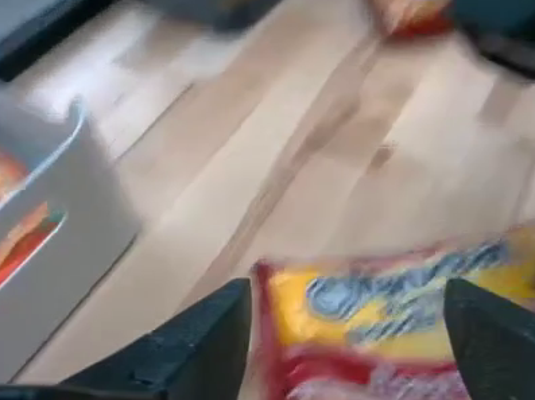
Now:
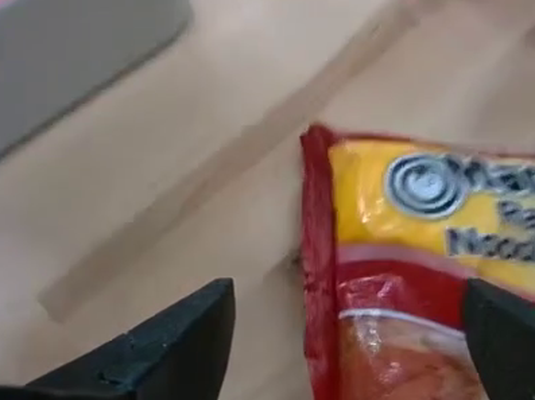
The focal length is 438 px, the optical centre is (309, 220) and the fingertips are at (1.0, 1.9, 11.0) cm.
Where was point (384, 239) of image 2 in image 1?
[309, 340]
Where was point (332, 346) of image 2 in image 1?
out of view
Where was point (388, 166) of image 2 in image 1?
[306, 288]
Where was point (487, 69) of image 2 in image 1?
[349, 194]
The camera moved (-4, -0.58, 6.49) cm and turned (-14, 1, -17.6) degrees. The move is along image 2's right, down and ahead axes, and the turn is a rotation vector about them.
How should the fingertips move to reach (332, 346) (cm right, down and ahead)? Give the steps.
Same point in image 1: out of view, so can't triangulate
Depth by eye ≈ 13.2 cm
Right of the camera = (x - centre x) · depth / focal length = (332 - 309) · 13.2 / 438 = 0.7 cm
Down from the camera = (y - centre y) · depth / focal length = (346 - 220) · 13.2 / 438 = 3.8 cm
From the fingertips = (right, down, depth) - fingertips = (0.7, 3.8, 13.2) - (1.0, 1.9, 11.0) = (-0.3, 1.9, 2.2) cm
Between the fingers? no
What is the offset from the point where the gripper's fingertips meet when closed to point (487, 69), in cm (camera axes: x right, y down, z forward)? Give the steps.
Same point in image 1: (349, 194)
Lens distortion: small
With the camera's turn undone = (349, 194) rotated by (14, -1, 17.6) degrees = (366, 98)
Parallax in x = 366 - 487 = -121 px
Pixels from centre = 366 - 309 = 57 px
Depth = (focal length · move right - pixels from centre · move ahead) / parallax = (438 · (-4) - 57 · 6.49) / (-121) = (-1752 - 369.93) / (-121) = -2121.93 / (-121) = 17.5 cm
Right of the camera = (x - centre x) · depth / focal length = (487 - 309) · 17.5 / 438 = 7.1 cm
Down from the camera = (y - centre y) · depth / focal length = (69 - 220) · 17.5 / 438 = -6.0 cm
From the fingertips = (right, down, depth) - fingertips = (7.1, -6.0, 17.5) - (1.0, 1.9, 11.0) = (6.1, -7.9, 6.5) cm
Between the fingers? no
